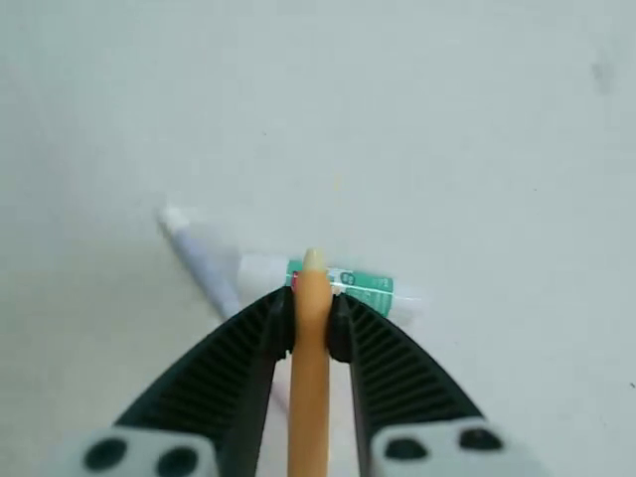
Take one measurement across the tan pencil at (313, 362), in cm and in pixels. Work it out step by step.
Real size ≈ 1.1 cm
Edges: (293, 362), (328, 363)
Size in pixels = √((328 − 293)² + (363 − 362)²) = 35 px
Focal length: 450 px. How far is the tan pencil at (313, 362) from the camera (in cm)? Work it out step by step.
Distance = focal length × real size / size in pixels = 450 × 1.1 / 35 = 14.1 cm
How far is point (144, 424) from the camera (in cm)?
7.9
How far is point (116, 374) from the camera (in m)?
0.227
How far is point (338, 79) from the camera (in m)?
0.237
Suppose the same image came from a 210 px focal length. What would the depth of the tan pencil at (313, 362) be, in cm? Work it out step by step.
Distance = focal length × real size / size in pixels = 210 × 1.1 / 35 = 6.6 cm
